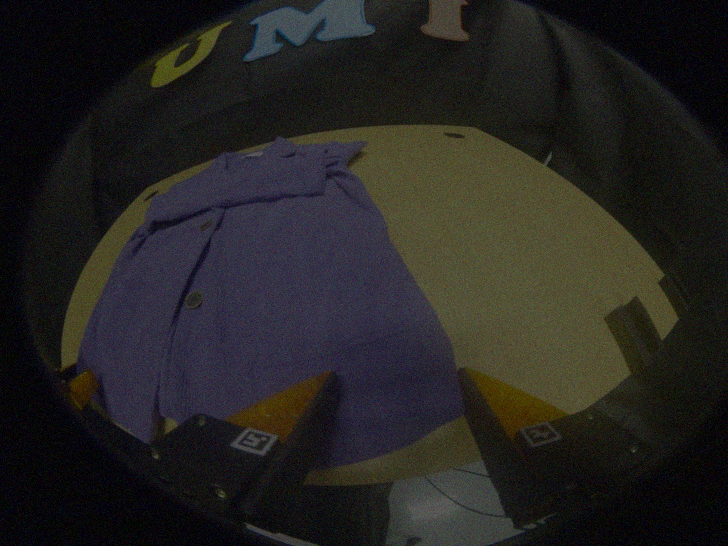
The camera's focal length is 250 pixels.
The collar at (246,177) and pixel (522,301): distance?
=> 39.2 cm
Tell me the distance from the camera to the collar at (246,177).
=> 31.3 cm
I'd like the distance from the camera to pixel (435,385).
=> 12.8 cm
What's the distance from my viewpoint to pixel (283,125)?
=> 54.6 cm
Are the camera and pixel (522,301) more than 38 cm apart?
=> no
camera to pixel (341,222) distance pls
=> 23.8 cm
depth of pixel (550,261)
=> 18.9 cm
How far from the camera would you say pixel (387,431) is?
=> 11.2 cm
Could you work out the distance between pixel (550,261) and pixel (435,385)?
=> 18.0 cm
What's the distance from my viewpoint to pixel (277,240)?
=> 22.5 cm
